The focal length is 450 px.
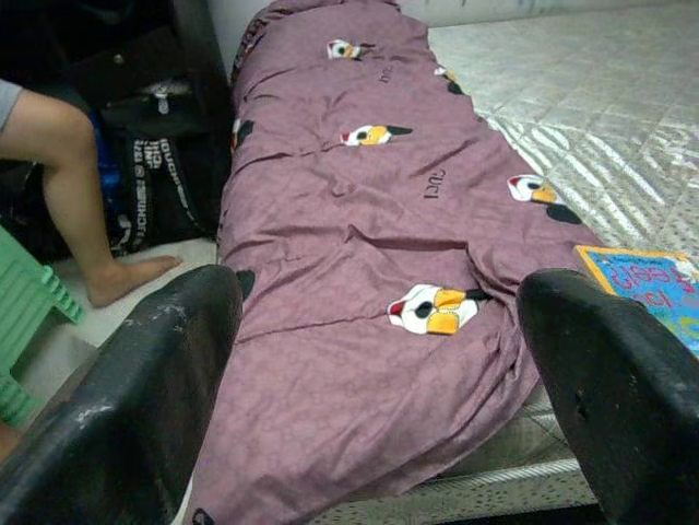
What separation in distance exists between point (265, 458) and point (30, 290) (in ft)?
2.634

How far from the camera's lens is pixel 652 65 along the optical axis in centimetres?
102.2

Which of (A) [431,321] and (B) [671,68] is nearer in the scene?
(A) [431,321]

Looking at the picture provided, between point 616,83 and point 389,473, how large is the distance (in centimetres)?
98.6

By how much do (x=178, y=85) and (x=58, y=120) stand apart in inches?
12.67

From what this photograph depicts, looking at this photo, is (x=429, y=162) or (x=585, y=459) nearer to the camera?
(x=585, y=459)

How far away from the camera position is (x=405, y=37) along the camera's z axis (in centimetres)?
116.4

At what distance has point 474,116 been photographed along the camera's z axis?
84.5 centimetres

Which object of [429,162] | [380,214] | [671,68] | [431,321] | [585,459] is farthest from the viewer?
[671,68]

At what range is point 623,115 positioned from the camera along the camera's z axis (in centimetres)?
84.9

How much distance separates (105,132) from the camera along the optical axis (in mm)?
1116

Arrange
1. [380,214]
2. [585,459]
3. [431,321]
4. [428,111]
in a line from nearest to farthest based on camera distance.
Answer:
1. [585,459]
2. [431,321]
3. [380,214]
4. [428,111]

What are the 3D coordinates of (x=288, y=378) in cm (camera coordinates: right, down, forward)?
(-6.0, 10.9, 41.9)

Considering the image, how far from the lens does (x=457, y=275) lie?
51.8 cm

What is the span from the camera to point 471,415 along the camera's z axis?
0.374 meters

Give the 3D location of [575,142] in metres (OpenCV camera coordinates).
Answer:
(0.395, -0.214, 0.786)

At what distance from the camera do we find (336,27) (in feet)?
3.859

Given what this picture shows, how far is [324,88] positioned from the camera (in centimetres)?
98.2

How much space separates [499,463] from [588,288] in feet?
1.330

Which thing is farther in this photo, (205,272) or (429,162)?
(429,162)

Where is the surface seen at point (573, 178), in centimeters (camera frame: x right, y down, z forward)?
(35.2, -13.5, 70.5)

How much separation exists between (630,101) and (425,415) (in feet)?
2.811

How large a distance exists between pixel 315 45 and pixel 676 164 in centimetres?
84.4
